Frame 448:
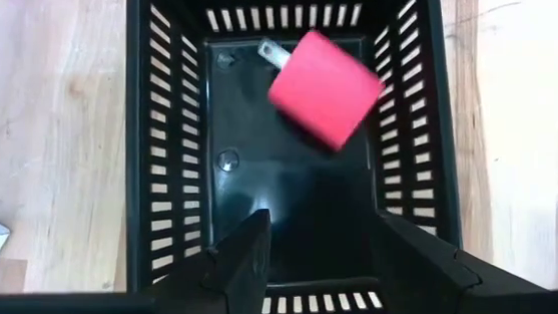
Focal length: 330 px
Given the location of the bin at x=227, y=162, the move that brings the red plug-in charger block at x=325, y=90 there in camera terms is 1.9 in to the left, 1.2 in down and 1.1 in forward.
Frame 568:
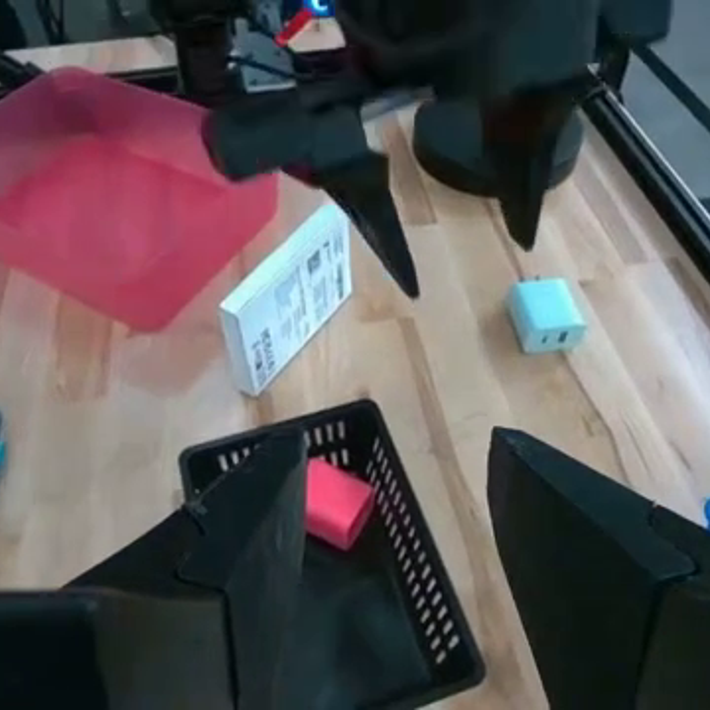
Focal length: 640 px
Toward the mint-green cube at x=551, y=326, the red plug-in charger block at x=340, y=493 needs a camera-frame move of 5.7 in to the right, 3.8 in up and 3.2 in forward.
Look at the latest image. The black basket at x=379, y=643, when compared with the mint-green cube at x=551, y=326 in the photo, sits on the left.
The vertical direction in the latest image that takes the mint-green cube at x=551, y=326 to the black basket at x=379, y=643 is down.
